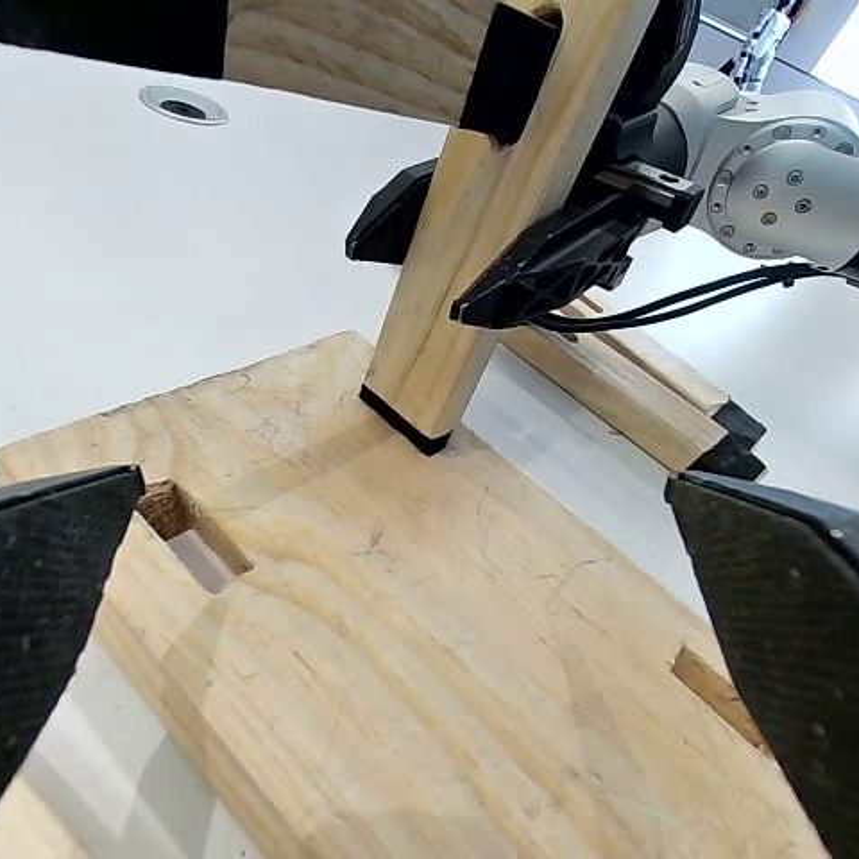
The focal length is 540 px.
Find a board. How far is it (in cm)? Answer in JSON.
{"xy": [382, 607], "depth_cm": 14.9}
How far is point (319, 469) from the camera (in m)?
0.17
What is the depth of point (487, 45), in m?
0.13
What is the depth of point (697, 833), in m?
0.13
